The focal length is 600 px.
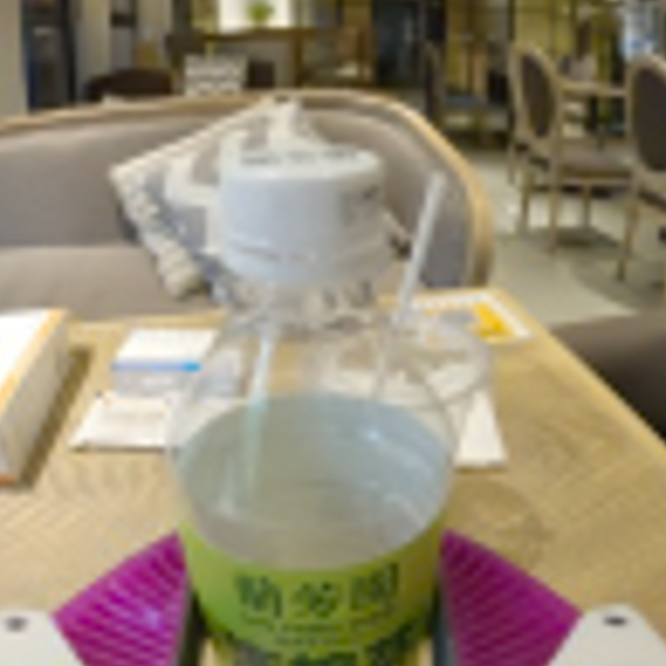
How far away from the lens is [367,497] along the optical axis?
3.66 inches

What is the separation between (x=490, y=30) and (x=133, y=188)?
18.488ft

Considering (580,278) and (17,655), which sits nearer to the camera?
(17,655)

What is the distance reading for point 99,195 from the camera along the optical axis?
4.426ft

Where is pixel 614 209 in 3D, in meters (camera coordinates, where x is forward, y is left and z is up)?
(3.481, -1.805, 0.768)

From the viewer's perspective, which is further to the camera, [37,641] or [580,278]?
[580,278]

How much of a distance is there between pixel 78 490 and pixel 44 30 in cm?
403.2

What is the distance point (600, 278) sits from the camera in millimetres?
2473

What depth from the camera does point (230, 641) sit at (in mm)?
111

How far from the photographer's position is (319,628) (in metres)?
0.100

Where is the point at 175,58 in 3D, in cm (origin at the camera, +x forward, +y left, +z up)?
(404.3, 117.8, 204.2)

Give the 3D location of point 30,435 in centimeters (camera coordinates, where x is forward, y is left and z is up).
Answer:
(36.4, 20.2, -7.2)

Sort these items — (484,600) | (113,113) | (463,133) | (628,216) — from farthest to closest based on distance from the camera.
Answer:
(463,133)
(628,216)
(113,113)
(484,600)

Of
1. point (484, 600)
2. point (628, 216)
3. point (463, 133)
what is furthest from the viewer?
point (463, 133)

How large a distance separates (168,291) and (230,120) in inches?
17.76

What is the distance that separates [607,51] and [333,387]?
7.094m

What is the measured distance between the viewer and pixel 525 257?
2715mm

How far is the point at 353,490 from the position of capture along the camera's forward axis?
92 millimetres

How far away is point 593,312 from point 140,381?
6.903 ft

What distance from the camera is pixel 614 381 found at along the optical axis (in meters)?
0.685

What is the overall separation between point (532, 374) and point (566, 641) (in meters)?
0.383

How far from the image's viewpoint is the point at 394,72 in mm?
5834

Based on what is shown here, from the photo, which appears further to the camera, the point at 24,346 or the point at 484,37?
the point at 484,37
